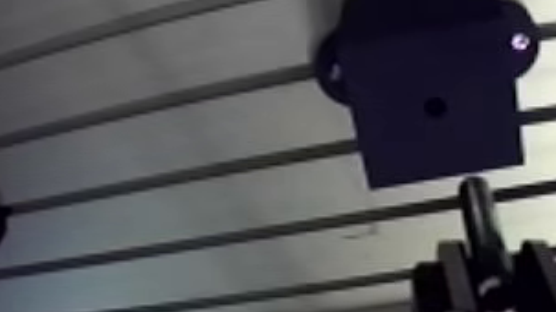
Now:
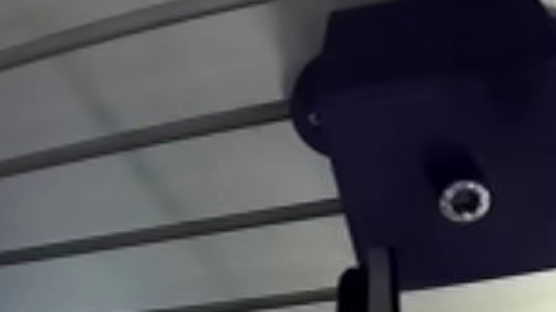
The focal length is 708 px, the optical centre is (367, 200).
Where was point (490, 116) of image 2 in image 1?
[454, 68]
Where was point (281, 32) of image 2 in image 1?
[307, 12]
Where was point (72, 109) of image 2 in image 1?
[141, 73]
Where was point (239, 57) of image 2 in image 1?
[273, 33]
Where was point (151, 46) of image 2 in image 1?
[206, 25]
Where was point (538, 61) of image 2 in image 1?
[486, 29]
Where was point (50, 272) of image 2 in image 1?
[112, 208]
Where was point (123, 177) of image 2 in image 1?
[179, 126]
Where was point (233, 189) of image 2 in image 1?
[266, 135]
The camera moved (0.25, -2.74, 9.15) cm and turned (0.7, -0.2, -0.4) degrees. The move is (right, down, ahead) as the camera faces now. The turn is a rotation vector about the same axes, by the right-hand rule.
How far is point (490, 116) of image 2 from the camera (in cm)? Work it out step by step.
Match in image 1: (454, 68)
Lens distortion: small
With the camera's turn undone = (454, 68) rotated by (-0.7, 0.2, 0.4) degrees = (457, 77)
Parallax in y = 77 − 116 = -39 px
Pixels from centre = 77 − 200 = -123 px
Depth = (focal length × move down − pixels from centre × move ahead) ÷ parallax = (708 × (-2.74) − (-123) × 9.15) ÷ (-39) = (-1939.92 − (-1125.45)) ÷ (-39) = -814.47 ÷ (-39) = 20.9 cm
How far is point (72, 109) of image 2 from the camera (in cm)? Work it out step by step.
Match in image 1: (141, 73)
Lens distortion: too large to triangulate
Depth by eye ≈ 27.7 cm
